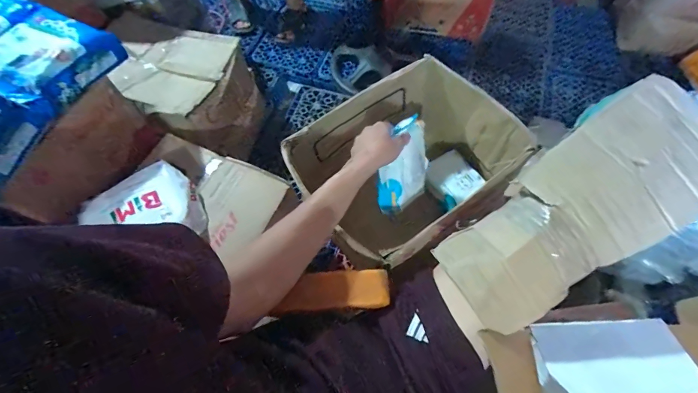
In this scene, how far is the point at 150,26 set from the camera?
3.493ft

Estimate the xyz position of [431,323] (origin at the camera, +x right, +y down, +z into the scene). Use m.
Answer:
(0.107, 0.164, 0.442)

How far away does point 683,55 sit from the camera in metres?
1.266

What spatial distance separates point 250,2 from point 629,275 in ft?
5.830

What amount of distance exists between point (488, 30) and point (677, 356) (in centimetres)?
135.1

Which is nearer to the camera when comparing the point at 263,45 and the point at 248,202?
the point at 248,202

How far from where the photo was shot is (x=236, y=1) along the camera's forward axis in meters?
1.549

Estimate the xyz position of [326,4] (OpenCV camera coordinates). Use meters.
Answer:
(-0.099, -0.881, 1.563)

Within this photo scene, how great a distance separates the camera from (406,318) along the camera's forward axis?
17.62 inches

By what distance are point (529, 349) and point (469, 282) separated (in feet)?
0.454

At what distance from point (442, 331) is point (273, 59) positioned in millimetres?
1373

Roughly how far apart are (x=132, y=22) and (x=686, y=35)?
76.54 inches

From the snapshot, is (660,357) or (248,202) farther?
(248,202)

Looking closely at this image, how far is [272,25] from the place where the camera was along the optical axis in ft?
5.092

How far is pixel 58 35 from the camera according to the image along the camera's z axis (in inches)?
25.28

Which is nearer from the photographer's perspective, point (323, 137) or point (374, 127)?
point (374, 127)

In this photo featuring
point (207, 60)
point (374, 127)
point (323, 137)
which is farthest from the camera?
point (207, 60)

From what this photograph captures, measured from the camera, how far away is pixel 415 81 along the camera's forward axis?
2.264ft

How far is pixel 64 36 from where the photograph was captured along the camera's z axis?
0.641m

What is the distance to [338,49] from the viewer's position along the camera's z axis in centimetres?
143.9

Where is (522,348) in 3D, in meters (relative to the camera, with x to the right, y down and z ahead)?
(0.229, 0.199, 0.445)

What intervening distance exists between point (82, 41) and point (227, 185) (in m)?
0.361

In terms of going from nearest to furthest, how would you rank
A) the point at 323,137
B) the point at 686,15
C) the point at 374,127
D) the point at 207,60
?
the point at 374,127
the point at 323,137
the point at 207,60
the point at 686,15
